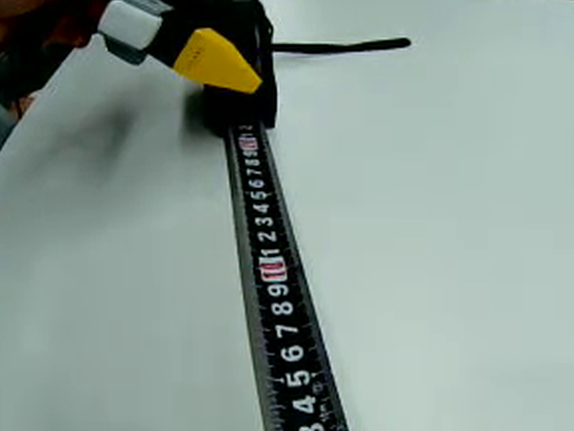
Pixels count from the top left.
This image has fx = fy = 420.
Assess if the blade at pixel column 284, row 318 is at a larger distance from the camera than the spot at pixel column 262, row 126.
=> no
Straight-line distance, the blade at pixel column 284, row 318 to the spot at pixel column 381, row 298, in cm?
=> ~4 cm
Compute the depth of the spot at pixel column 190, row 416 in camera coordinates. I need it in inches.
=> ~6 in
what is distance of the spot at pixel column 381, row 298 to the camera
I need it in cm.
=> ~17 cm
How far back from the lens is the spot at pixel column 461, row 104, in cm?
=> ~28 cm
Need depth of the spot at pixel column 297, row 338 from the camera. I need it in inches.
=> ~6 in
